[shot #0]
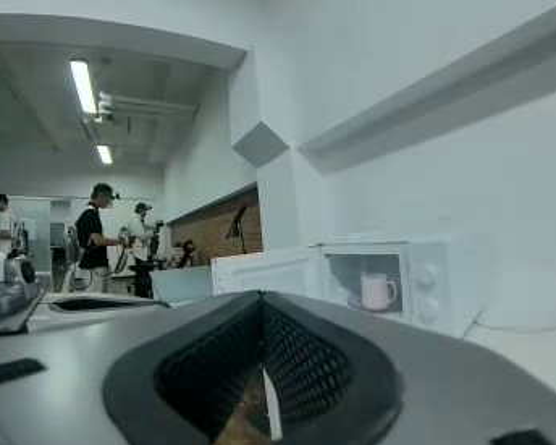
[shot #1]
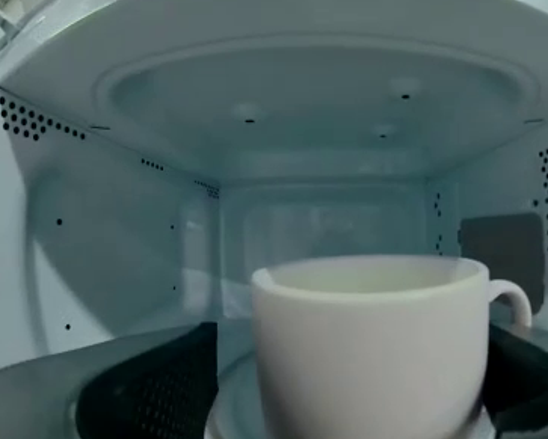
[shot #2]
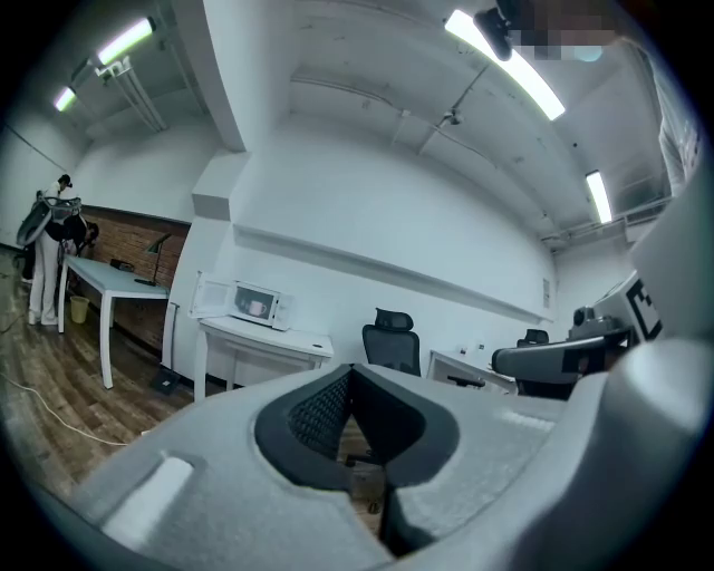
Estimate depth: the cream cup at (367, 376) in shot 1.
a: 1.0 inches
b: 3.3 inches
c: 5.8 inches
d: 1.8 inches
d
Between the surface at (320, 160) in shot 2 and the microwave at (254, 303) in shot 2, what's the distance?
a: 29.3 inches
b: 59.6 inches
b
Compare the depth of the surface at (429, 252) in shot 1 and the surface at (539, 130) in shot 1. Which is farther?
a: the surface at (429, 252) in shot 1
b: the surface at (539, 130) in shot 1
a
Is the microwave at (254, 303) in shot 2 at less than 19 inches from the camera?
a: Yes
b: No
b
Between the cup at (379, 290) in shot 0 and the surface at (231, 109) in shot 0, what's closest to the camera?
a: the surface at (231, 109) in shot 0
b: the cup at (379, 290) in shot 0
b
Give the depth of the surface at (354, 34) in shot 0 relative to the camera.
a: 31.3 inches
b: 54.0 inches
a
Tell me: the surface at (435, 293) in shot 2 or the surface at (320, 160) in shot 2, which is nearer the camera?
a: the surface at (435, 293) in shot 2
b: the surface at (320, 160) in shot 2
b
